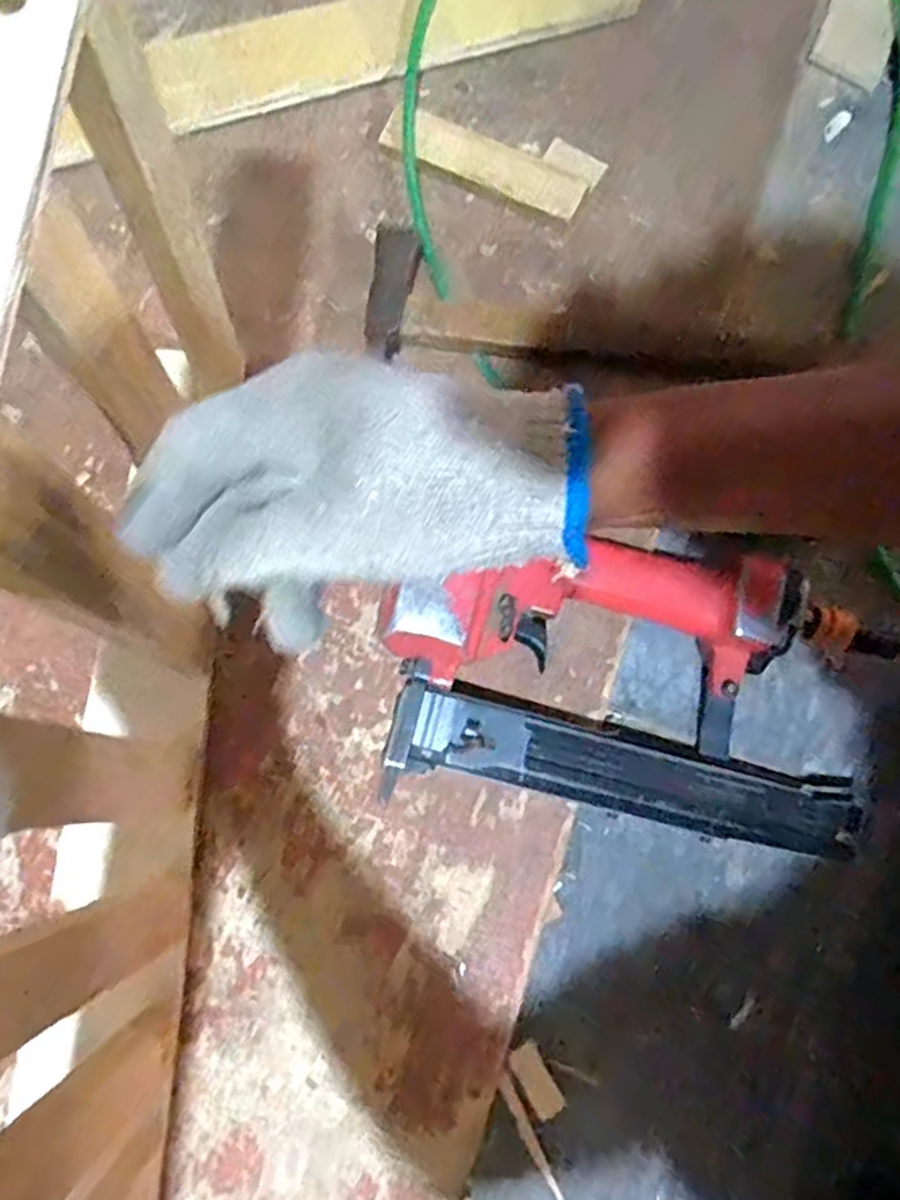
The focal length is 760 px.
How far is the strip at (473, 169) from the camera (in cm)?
55.8
